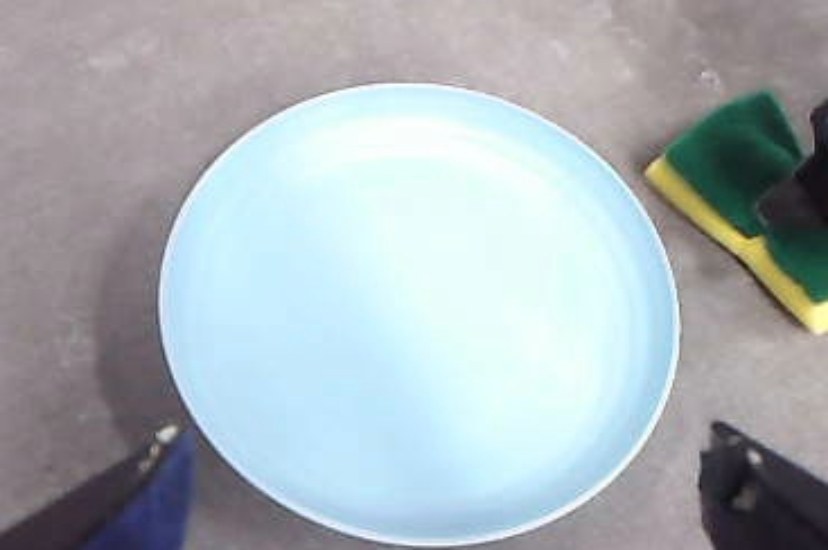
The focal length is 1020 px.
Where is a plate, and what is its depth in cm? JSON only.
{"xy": [418, 296], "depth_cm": 42.2}
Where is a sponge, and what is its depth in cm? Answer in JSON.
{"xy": [718, 167], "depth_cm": 44.7}
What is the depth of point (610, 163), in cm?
48.0
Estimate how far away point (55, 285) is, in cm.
40.8
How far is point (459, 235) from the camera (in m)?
0.44
